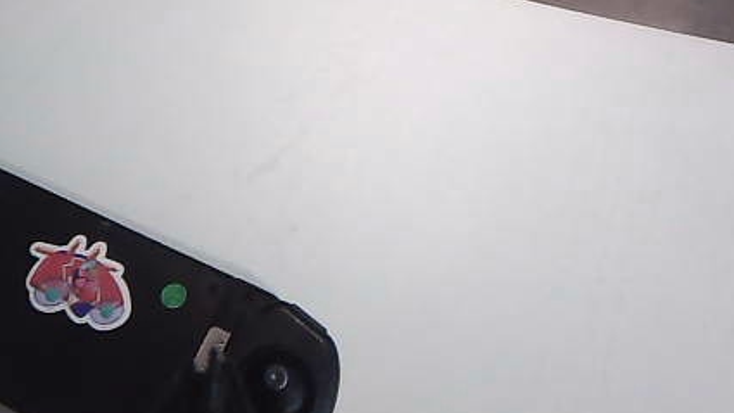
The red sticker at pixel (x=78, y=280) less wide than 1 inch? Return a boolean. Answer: False
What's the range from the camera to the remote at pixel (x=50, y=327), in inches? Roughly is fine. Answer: Roughly 12 inches.
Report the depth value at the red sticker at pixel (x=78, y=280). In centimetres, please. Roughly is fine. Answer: Estimated at 31 centimetres.
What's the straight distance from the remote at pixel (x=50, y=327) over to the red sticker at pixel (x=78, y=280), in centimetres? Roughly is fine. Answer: About 2 centimetres, straight-line.
